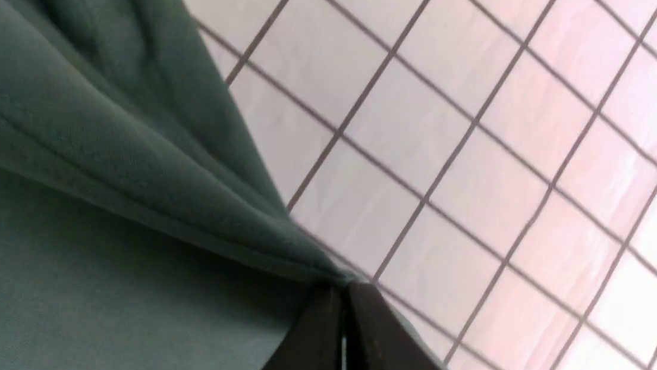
sensor-to-spot at pixel (448, 71) distance (mm): 244
nearer the camera, the spot at pixel (448, 253) or the spot at pixel (153, 46): spot at pixel (153, 46)
the spot at pixel (422, 39) camera depth (mm): 240
